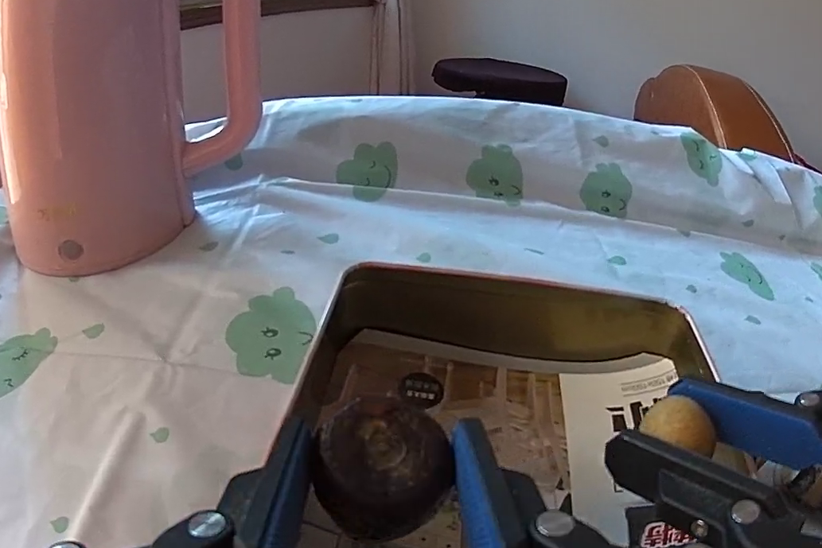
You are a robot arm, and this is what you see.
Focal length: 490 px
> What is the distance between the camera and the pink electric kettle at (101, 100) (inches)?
8.9
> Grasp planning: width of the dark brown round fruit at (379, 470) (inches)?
1.4
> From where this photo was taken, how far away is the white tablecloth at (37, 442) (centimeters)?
16.4
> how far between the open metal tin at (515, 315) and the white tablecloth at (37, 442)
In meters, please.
0.213
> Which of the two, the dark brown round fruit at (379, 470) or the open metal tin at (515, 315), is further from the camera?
open metal tin
